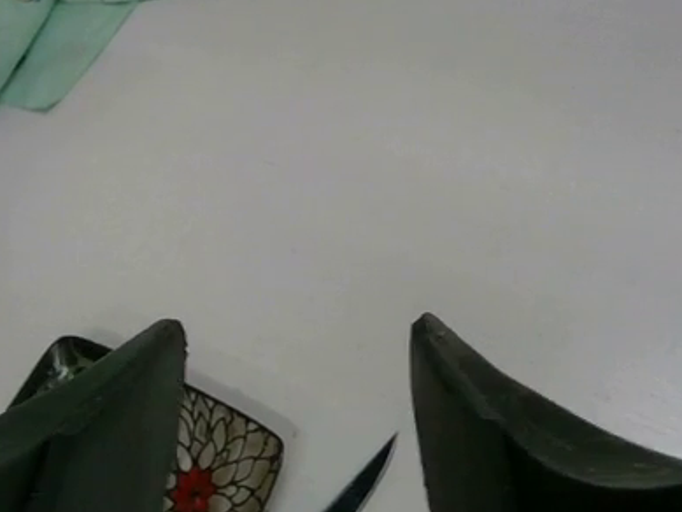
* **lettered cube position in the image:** Not in frame
* **3D distance between the point at (248, 432) and the point at (432, 274):** 14.7 centimeters
* **camera-to-point at (589, 28) distance:** 50.4 centimeters
